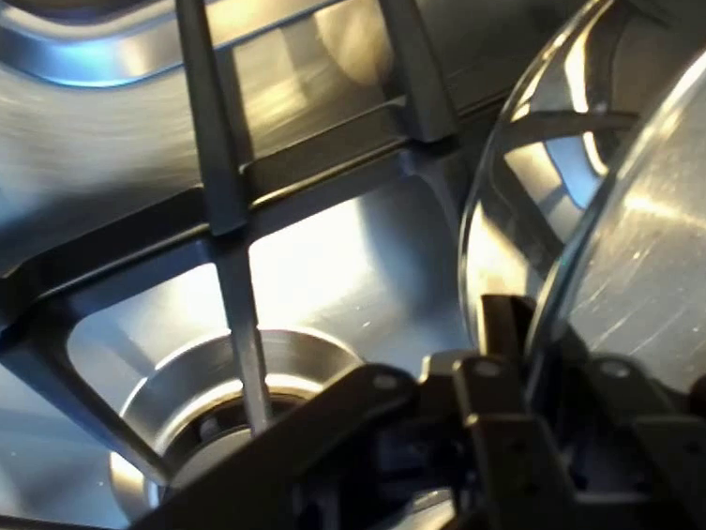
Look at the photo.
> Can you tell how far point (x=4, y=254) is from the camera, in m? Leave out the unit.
0.287
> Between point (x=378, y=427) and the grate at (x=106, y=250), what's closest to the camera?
point (x=378, y=427)
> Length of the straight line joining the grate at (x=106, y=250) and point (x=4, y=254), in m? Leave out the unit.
0.079
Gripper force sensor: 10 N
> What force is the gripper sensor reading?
10 N
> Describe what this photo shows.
A close view of a shiny metal gas stovetop with a black grate over it, with curved, reflective objects on the right and a black gripper at the bottom.
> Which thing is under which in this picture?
a round burner under a black grate
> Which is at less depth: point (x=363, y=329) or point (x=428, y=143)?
point (x=428, y=143)
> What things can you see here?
A black stove grate, round burner parts, a shiny metal stovetop, shiny curved round-edged objects and black gripper parts.
